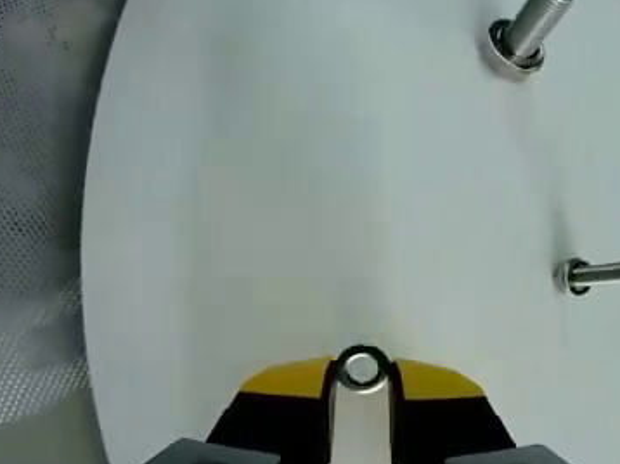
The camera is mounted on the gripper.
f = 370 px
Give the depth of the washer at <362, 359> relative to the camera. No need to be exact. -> 0.13 metres
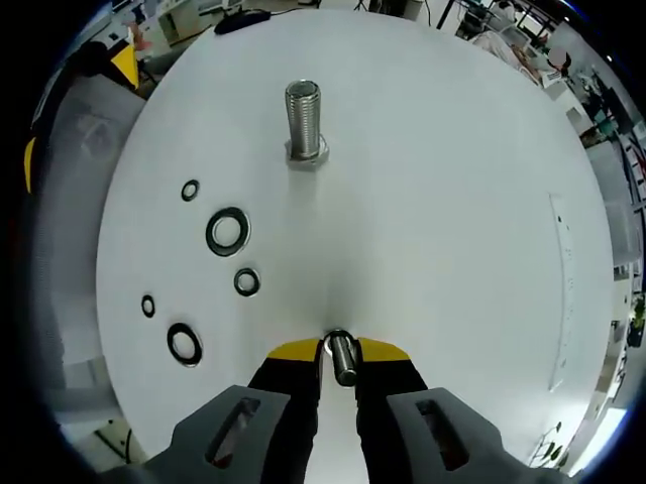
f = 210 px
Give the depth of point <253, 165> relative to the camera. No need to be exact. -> 0.15 metres
